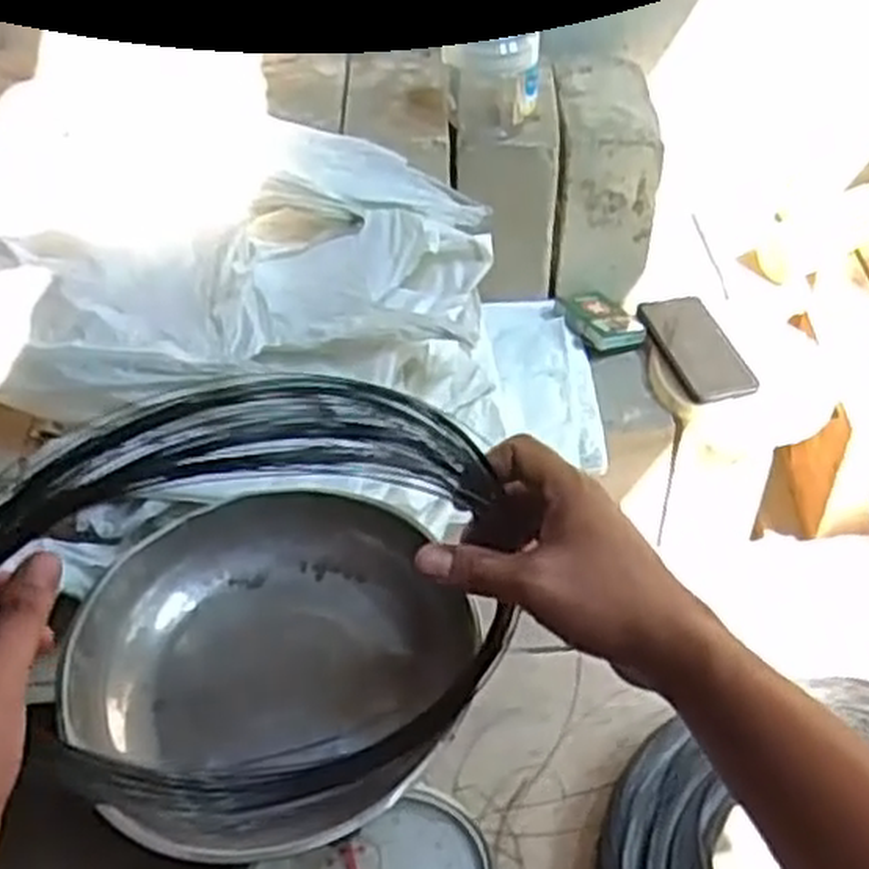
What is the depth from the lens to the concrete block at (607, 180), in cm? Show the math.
Edges: (613, 56), (609, 299)
True size across the view ≈ 27.0 cm
Apparent size = √((613 - 609)² + (299 - 56)²) = 243 px
Focal length ≈ 990 px
Depth = focal length · true size / apparent size = 990 · 27.0 / 243 = 110.0 cm
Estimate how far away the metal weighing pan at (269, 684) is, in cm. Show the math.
Edges: (61, 642), (484, 642)
True size across the view ≈ 26.7 cm
Apparent size = 484 - 61 = 423 px
Depth = focal length · true size / apparent size = 990 · 26.7 / 423 = 62.5 cm
